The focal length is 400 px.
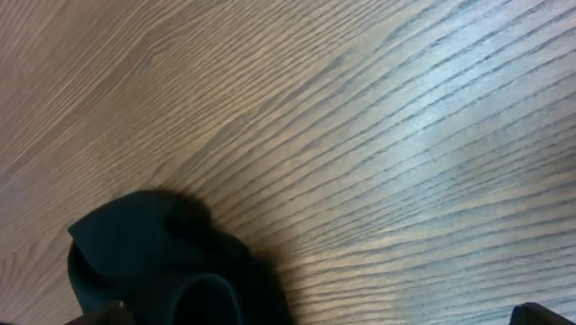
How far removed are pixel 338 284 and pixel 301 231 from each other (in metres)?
0.049

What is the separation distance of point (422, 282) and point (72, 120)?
1.216 feet

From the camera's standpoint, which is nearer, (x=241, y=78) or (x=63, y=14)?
(x=241, y=78)

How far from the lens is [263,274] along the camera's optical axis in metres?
0.325

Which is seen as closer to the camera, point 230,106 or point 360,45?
point 360,45

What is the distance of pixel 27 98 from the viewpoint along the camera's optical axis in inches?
17.98

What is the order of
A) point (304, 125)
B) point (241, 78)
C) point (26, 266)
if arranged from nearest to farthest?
point (304, 125) < point (241, 78) < point (26, 266)

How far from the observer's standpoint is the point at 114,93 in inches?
15.19

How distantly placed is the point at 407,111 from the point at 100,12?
0.293 metres

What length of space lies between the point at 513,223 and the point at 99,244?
327 mm

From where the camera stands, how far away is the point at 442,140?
242 mm

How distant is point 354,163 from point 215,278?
13.3cm

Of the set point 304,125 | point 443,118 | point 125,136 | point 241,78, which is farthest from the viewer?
point 125,136

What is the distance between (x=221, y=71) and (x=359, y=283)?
7.60 inches

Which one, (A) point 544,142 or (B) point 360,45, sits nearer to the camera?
(A) point 544,142

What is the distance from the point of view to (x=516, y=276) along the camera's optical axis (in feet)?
0.759

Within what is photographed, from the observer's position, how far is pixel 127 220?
1.145 feet

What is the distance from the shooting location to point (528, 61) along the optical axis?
211 mm

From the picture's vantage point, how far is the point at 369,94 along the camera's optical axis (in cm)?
26.1

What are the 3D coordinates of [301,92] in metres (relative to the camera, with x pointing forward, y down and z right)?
(0.286, -0.050, 0.010)

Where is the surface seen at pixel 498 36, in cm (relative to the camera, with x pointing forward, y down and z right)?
(21.7, -7.1, 11.9)

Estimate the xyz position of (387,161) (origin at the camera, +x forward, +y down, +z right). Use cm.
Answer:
(26.2, -0.1, 6.7)

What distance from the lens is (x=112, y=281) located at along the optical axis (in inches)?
13.90
